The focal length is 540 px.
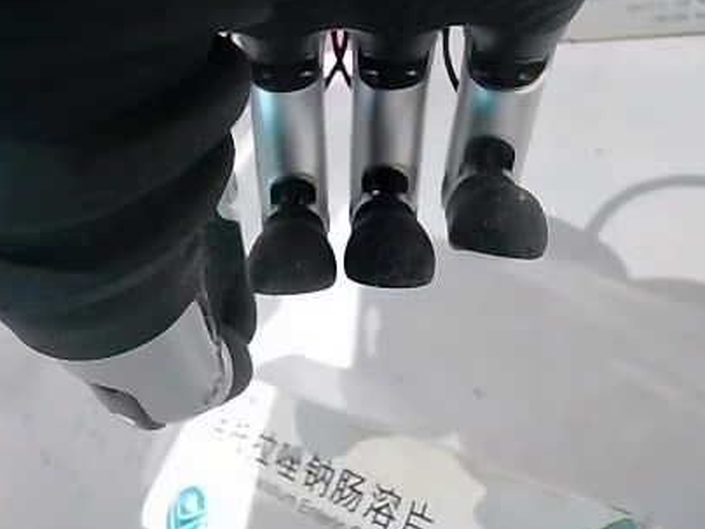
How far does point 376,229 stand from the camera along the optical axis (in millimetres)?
120

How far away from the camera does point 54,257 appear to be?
5.2 centimetres

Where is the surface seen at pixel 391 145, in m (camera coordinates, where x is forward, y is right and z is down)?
(0.123, 0.009, -0.027)

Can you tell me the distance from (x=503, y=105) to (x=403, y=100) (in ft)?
0.068

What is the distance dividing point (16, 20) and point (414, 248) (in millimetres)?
89

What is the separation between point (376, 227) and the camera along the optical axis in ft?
0.394

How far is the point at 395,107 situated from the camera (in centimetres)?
11.7

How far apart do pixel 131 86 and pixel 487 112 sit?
8.4 centimetres

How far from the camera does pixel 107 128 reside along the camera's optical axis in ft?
0.158

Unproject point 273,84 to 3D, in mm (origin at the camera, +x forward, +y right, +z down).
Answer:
(111, -16, -37)

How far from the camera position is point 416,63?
0.112m

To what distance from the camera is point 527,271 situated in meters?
0.191

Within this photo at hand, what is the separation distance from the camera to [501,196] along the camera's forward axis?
11.5 cm

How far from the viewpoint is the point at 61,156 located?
4.6cm

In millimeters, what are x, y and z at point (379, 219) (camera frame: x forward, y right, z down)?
(121, 6, -10)
